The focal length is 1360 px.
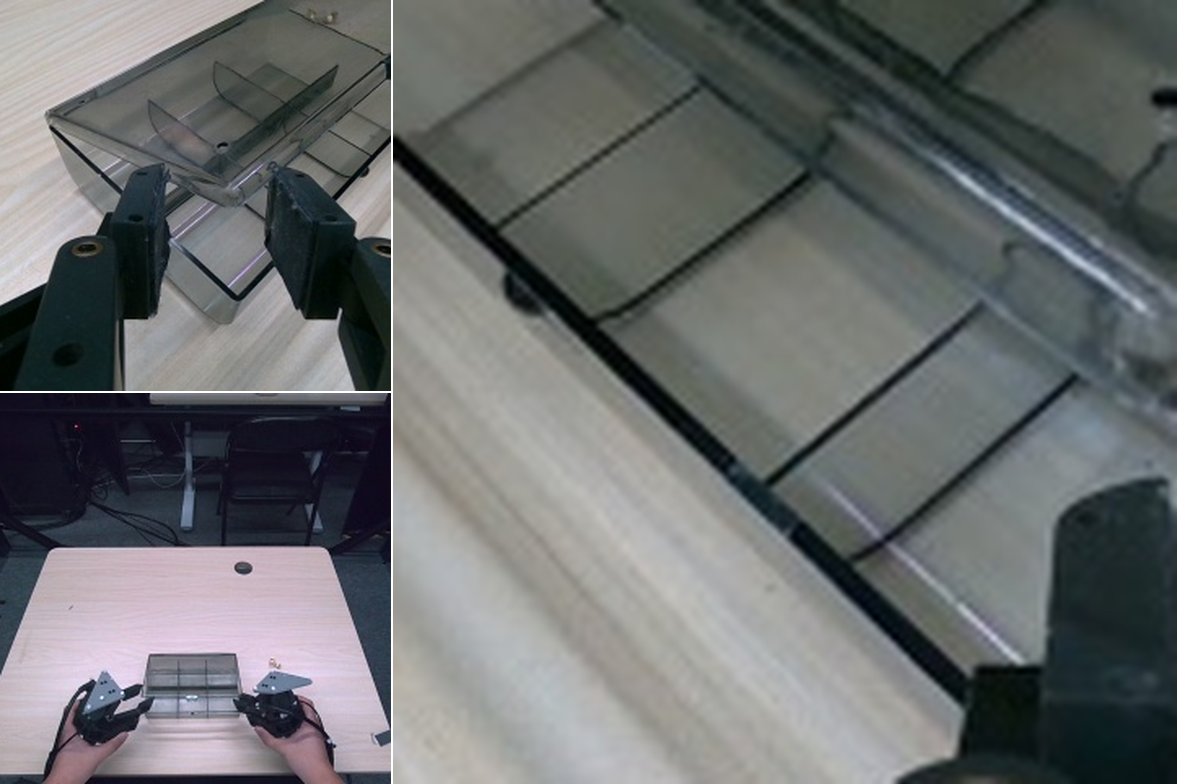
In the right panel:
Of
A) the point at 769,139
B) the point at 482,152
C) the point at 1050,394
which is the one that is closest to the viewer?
the point at 1050,394

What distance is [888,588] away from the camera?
170 mm

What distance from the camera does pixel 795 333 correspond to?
199 millimetres

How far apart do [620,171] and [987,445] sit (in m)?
0.083

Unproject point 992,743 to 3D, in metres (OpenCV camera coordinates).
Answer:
(0.012, 0.021, 0.079)

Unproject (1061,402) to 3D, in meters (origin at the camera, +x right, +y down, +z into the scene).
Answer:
(0.037, 0.001, 0.178)

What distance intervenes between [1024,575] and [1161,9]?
4.11 inches

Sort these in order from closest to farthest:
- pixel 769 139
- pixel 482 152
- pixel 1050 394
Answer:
1. pixel 1050 394
2. pixel 769 139
3. pixel 482 152

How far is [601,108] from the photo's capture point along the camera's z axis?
240mm

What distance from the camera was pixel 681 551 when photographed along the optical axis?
184 millimetres

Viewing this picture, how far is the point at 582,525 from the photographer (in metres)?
0.191

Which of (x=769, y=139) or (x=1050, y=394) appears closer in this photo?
(x=1050, y=394)

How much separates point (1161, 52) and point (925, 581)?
0.320ft

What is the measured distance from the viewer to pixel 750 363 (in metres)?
0.198

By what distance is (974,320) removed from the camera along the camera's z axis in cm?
19.0

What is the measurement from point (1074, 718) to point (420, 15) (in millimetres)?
224

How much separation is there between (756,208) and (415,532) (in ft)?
0.219

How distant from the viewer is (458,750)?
0.176 m

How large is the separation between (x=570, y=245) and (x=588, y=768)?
0.086 meters

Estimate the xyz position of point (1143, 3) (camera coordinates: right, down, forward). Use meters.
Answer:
(0.058, -0.064, 0.219)

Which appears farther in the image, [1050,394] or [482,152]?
[482,152]

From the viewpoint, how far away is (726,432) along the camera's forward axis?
19.2cm
